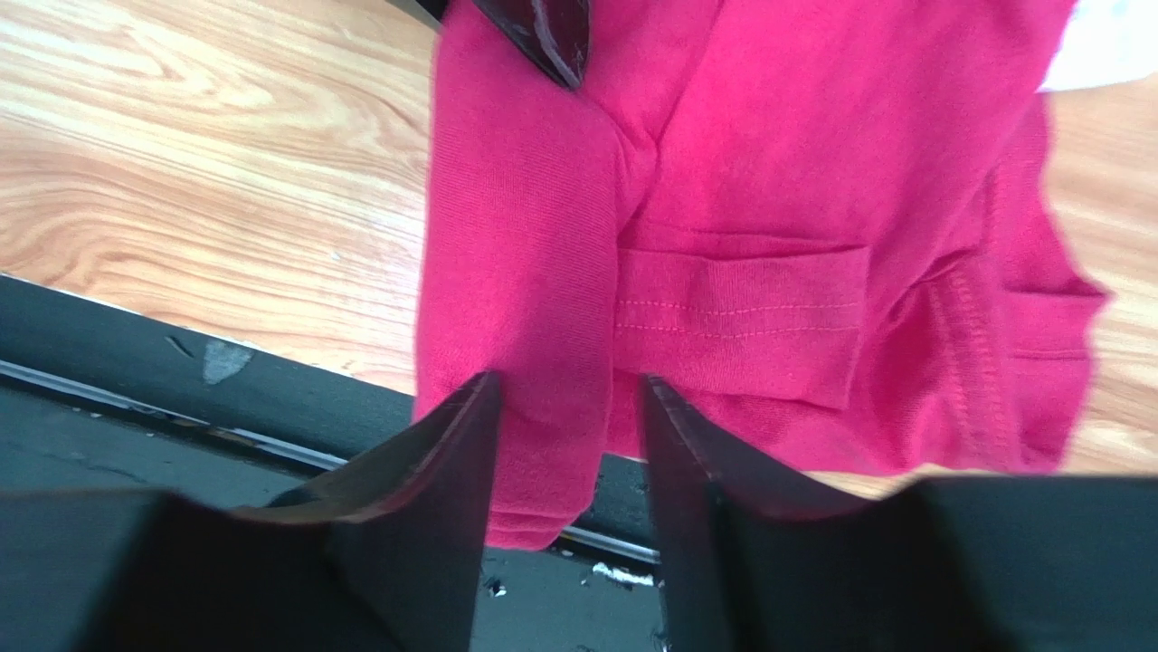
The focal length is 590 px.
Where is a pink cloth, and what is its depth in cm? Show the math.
Position in the image: (745, 223)
Edge pixels: (424, 273), (1075, 273)
Size in the image = 1075 - 424 = 651 px
Actual size ≈ 19.3 cm
Depth = focal length * actual size / size in the image = 590 * 19.3 / 651 = 17.5 cm
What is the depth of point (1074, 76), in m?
0.175
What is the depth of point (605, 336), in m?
0.157
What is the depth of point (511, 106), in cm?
14.7
